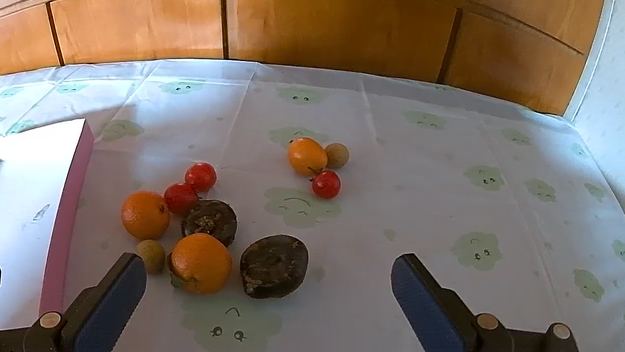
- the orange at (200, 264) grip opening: 4.0cm
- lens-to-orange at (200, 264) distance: 18.4cm
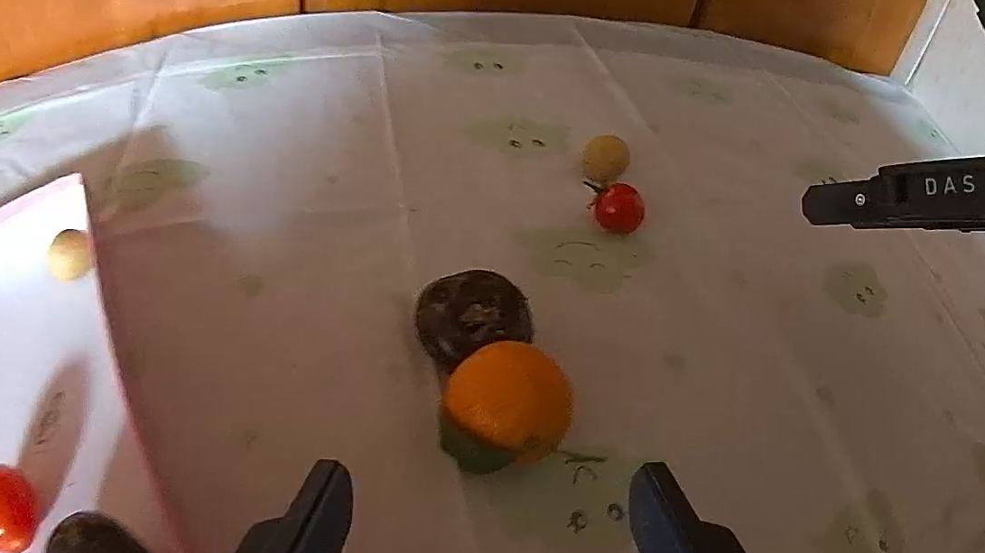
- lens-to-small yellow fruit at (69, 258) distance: 18.9cm
